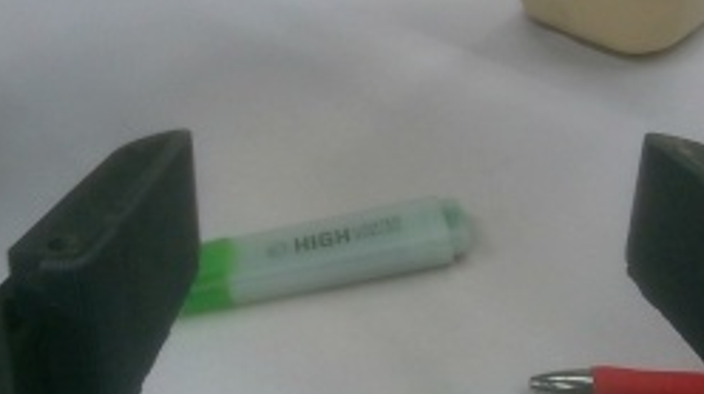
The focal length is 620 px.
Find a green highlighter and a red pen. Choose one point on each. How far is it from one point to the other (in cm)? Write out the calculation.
Green highlighter: pixel (330, 253), depth ≈ 20.3 cm
Red pen: pixel (645, 389), depth ≈ 16.0 cm
Offset in the image plane ≈ 8.8 cm
Depth offset = 20.3 - 16.0 = 4.3 cm
Total distance = √(offset in the image plane² + depth offset²) = √(8.8² + 4.3²) = 9.8 cm
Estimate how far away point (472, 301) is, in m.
0.198
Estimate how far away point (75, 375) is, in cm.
6.6
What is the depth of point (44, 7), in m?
0.408
